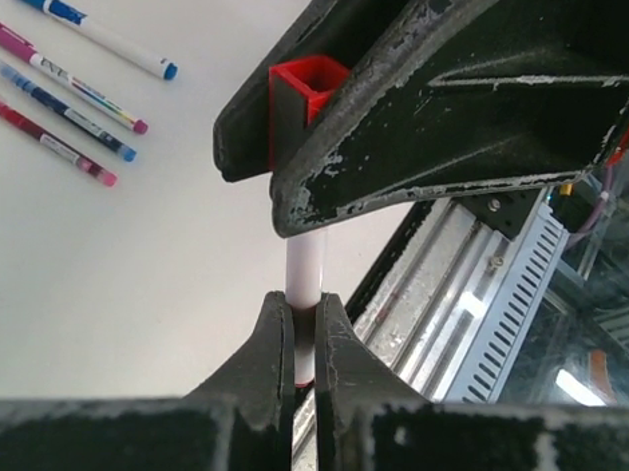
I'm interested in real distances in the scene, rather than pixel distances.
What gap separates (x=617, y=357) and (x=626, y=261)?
0.359 feet

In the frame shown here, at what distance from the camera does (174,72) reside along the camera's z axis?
1.405 feet

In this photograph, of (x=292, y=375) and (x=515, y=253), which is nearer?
(x=292, y=375)

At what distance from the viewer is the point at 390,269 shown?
43.1cm

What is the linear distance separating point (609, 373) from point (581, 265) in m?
0.103

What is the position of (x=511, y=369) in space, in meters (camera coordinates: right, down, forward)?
(0.162, 0.111, 0.427)

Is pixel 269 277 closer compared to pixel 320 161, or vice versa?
pixel 320 161

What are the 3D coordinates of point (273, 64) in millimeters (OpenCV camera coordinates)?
(-8, -32, 98)

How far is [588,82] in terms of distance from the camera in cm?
11.0

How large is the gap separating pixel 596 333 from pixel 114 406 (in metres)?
0.521

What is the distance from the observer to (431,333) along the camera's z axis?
1.369 ft

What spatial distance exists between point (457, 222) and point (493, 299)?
7.4 cm

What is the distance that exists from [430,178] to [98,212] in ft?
1.017

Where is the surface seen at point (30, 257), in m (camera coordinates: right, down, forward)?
(-0.188, 0.015, 0.341)

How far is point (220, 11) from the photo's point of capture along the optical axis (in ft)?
1.569

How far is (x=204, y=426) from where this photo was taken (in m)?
0.034

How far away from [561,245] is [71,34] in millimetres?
475

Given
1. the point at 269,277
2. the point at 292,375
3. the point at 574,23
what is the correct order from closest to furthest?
the point at 292,375, the point at 574,23, the point at 269,277

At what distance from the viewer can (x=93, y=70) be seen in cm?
41.1

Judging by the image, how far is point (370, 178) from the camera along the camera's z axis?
0.105 m

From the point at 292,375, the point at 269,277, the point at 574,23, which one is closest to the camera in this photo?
the point at 292,375

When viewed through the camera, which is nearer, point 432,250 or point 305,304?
point 305,304

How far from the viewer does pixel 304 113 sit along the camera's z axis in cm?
9.1
